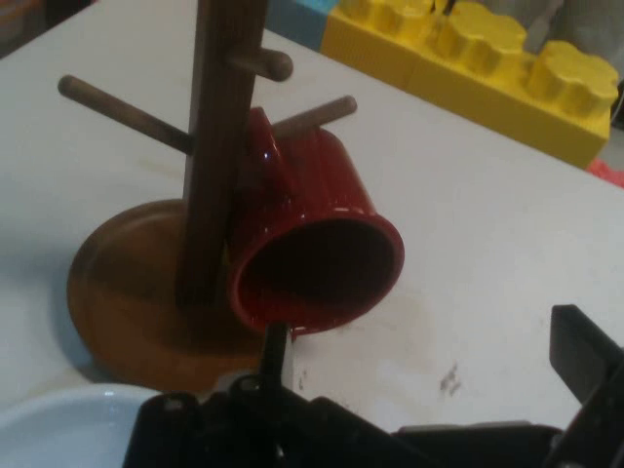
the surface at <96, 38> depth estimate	55.8 centimeters
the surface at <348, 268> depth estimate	36.3 centimeters
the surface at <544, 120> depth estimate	86.4 centimeters
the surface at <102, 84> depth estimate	51.8 centimeters
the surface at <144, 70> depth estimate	54.5 centimeters
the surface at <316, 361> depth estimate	38.8 centimeters
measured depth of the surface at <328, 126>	55.9 centimeters
